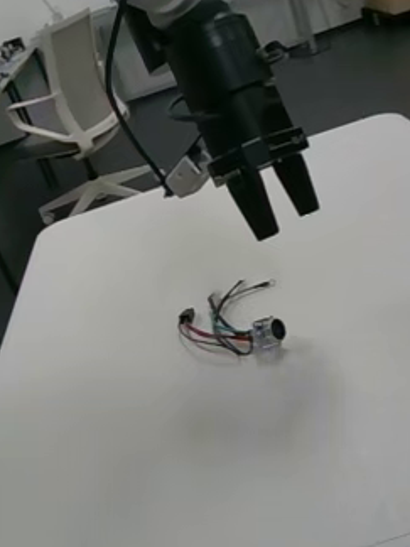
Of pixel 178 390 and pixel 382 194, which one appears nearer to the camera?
pixel 178 390

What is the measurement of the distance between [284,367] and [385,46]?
4087 millimetres

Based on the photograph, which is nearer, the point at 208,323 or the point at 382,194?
the point at 208,323

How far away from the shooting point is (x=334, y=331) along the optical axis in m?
0.713

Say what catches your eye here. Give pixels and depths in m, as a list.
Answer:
- harness (243,335): 0.758 m

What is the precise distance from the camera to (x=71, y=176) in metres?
4.064

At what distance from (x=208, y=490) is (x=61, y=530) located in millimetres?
133

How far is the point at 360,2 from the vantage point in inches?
184.31

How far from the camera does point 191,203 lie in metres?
1.150

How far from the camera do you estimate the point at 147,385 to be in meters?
0.735

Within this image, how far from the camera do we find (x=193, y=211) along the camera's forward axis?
1.120 meters

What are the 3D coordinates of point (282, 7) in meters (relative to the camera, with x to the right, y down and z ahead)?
(0.561, -1.922, 4.632)

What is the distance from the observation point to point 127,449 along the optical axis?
2.150 feet

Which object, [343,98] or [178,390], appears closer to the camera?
[178,390]

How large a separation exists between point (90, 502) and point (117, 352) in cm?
22.9

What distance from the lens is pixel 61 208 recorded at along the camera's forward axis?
11.733ft

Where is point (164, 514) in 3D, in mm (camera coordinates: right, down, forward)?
(-33, 199, 571)

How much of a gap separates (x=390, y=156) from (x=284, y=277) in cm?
35.6
